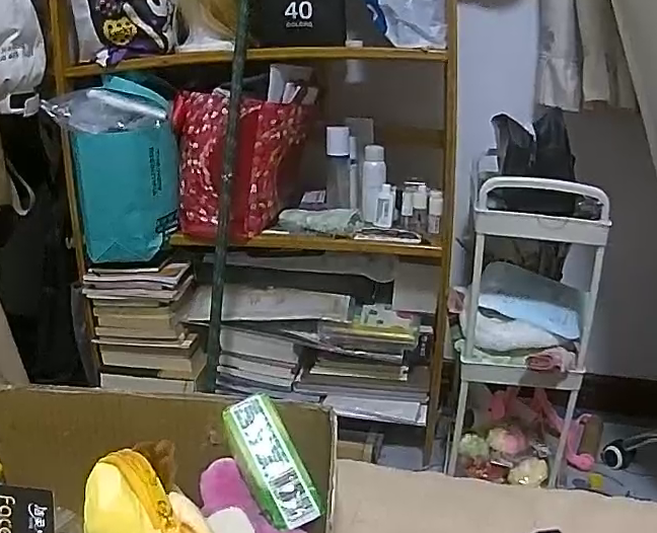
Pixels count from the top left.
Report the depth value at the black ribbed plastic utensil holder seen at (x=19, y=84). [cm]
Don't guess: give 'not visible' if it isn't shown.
not visible
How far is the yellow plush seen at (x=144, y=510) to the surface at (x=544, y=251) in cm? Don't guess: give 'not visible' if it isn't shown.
The Euclidean distance from the yellow plush seen at (x=144, y=510) to the surface at (x=544, y=251) measures 96.9 cm.
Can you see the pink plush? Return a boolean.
True
